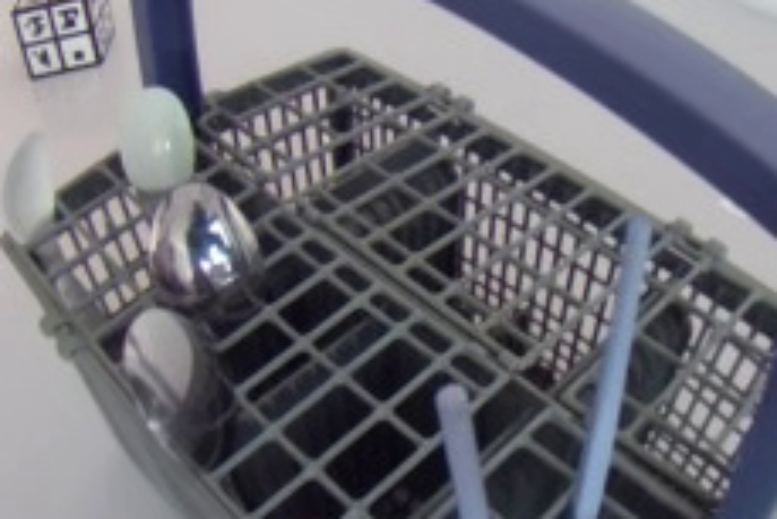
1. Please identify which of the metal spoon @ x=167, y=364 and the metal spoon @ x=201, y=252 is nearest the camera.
metal spoon @ x=167, y=364
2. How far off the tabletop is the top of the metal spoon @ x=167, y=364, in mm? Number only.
151
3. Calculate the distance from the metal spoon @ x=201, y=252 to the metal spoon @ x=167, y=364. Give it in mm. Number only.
41
